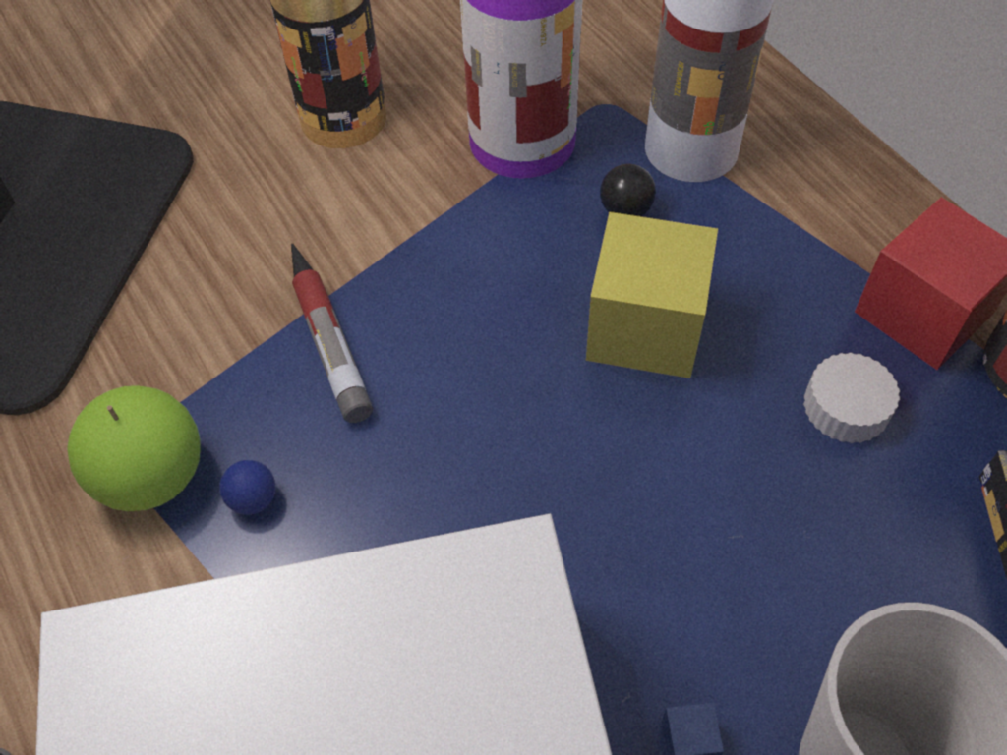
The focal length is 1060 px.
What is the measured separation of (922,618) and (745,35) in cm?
32.7

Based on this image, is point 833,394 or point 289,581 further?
point 833,394

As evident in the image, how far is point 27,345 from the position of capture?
23.58 inches

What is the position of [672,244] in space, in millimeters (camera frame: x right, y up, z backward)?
(90, 71, -565)

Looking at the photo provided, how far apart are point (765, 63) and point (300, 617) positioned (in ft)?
1.67

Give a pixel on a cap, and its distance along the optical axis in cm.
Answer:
[851,397], 55.8 cm

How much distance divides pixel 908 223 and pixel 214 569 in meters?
0.45

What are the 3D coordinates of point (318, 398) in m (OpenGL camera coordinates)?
(-0.102, -0.012, -0.586)

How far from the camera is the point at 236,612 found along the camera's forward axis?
0.43m

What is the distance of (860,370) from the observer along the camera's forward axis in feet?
1.86

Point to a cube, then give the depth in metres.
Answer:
[936,282], 0.551 metres

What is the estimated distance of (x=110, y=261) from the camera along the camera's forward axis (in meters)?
0.63

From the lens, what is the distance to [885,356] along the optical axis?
1.948ft

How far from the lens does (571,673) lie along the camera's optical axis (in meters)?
0.41

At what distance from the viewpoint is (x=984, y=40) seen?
6.453 ft

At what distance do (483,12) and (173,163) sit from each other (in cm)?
23.0

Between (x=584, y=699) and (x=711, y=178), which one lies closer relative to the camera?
(x=584, y=699)

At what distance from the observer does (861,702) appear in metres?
0.47

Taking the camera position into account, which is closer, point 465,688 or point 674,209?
point 465,688
